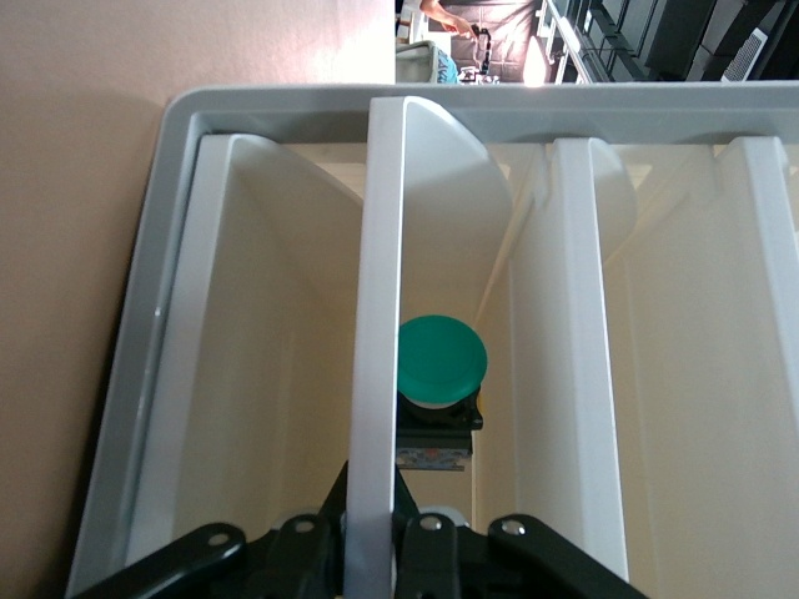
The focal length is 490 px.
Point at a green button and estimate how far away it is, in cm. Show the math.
Pixel: (442, 355)
Opposite edges: (441, 406), (443, 316)
Apparent size = sqrt((443 - 441)^2 + (406 - 316)^2) = 90 px
Actual size ≈ 3.6 cm
Distance = focal length * actual size / apparent size = 490 * 3.6 / 90 = 19.6 cm
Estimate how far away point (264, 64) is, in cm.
28.6
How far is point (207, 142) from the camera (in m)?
0.18
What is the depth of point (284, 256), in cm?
23.5
